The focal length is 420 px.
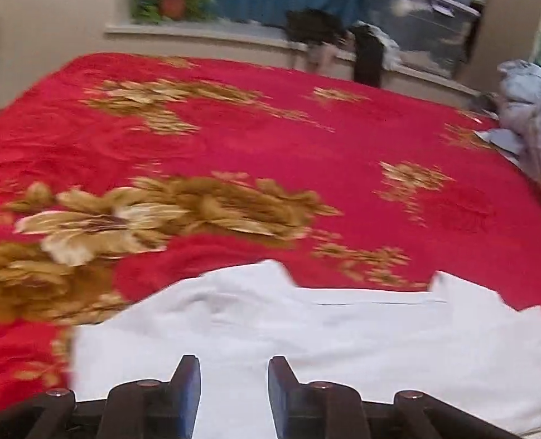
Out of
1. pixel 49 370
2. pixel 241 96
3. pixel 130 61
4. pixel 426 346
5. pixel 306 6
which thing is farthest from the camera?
pixel 306 6

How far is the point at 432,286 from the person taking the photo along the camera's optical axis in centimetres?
52.3

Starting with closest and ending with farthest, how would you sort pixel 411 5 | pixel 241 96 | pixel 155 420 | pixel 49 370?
pixel 155 420, pixel 49 370, pixel 241 96, pixel 411 5

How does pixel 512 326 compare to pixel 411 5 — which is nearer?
pixel 512 326

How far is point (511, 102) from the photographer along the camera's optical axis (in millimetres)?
1421

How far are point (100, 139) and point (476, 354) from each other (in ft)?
2.329

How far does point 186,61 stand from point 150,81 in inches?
13.04

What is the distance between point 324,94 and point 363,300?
100.8cm

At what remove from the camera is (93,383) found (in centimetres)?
29.7

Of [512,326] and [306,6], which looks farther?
[306,6]

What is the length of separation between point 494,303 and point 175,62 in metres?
1.266

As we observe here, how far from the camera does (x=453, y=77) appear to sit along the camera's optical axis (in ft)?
7.235

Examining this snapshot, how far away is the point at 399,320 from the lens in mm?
450

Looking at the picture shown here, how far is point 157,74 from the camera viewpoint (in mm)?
1194

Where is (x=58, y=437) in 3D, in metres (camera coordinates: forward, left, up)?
(0.069, 0.044, -0.044)

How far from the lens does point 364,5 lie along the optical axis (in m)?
2.367

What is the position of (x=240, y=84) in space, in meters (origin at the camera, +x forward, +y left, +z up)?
(1.228, 0.088, 0.417)

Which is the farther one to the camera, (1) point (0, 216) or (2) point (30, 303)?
(1) point (0, 216)

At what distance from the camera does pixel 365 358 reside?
0.377 metres

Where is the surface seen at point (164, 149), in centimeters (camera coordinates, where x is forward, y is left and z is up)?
(73.9, 19.2, 13.2)

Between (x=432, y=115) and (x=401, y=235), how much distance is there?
39.56 inches

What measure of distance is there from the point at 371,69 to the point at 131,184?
172.6 cm

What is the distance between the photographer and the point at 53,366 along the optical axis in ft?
1.012
